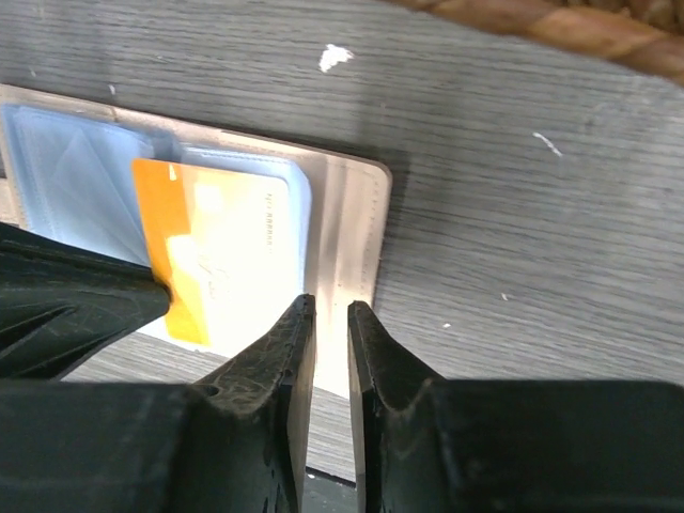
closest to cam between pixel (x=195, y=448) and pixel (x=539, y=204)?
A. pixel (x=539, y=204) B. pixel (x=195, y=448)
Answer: B.
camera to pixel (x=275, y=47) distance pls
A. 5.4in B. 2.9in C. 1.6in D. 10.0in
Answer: A.
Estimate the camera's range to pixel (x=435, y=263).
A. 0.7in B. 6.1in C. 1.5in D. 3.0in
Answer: B.
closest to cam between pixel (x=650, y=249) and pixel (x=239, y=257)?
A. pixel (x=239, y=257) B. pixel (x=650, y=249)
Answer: B.
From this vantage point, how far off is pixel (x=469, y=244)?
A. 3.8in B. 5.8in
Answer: B.
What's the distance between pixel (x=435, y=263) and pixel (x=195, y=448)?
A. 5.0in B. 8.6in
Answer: A.
